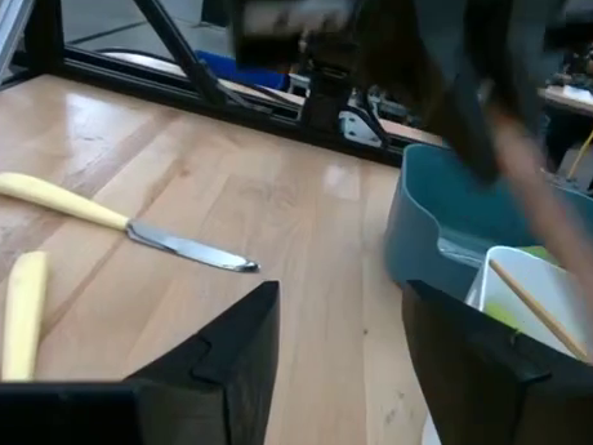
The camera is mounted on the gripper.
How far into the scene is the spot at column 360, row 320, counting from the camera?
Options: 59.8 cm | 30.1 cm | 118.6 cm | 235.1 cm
30.1 cm
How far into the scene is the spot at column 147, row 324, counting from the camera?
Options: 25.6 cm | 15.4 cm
25.6 cm
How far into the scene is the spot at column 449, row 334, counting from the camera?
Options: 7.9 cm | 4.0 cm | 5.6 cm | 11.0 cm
7.9 cm
